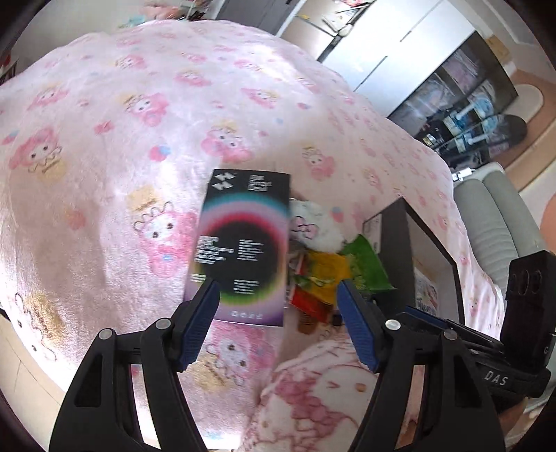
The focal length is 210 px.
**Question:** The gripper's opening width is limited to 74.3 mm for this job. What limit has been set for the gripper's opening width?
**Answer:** 74.3 mm

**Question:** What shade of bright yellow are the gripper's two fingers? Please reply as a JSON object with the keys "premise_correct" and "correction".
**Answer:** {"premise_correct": false, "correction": "The gripper's fingers are black, not bright yellow."}

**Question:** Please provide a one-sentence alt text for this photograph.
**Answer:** A robotic gripper is positioned above a bed with a cartoon-print cover on which several assorted items rest.

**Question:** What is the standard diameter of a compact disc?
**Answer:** A standard compact disc has a diameter of 120 millimetres.

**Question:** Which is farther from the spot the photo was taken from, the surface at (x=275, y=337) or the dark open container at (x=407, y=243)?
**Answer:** the dark open container at (x=407, y=243)

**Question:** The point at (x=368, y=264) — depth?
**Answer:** 0.277m

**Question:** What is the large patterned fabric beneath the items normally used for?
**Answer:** Covering a bed

